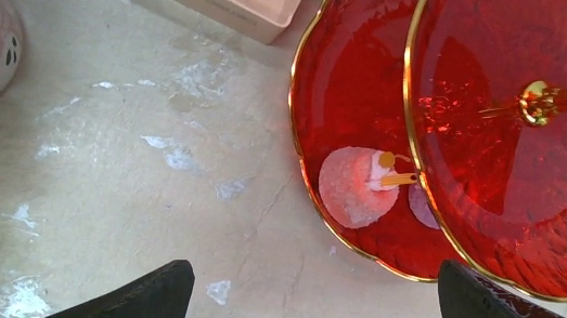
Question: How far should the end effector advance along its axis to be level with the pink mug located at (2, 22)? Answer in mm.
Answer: 117 millimeters

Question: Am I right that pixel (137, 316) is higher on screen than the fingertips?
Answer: no

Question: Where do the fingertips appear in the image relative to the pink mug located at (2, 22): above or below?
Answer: below

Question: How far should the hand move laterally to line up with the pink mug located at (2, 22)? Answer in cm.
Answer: left by 15.1 centimeters

